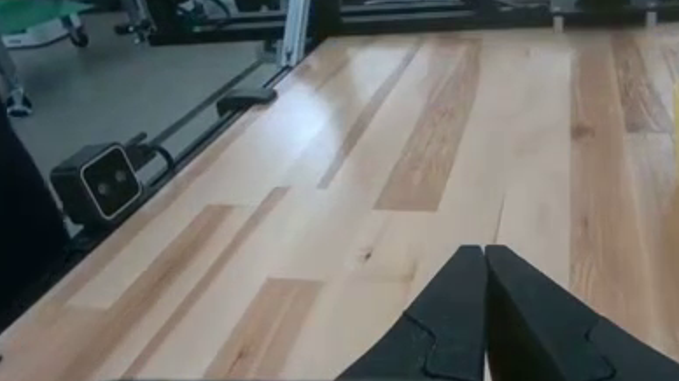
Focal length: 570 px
Operator: does the surface at (457,84) sit further than 80 centimetres away from the lens
Robot: No
Operator: does the surface at (527,130) sit further than 110 centimetres away from the lens
Robot: No
Operator: does the surface at (482,338) sit further than 9.2 centimetres away from the lens
Robot: No
Operator: does the surface at (366,76) sit further than 50 centimetres away from the lens
Robot: Yes
Operator: does the surface at (524,81) sit further than 40 centimetres away from the lens
Robot: Yes
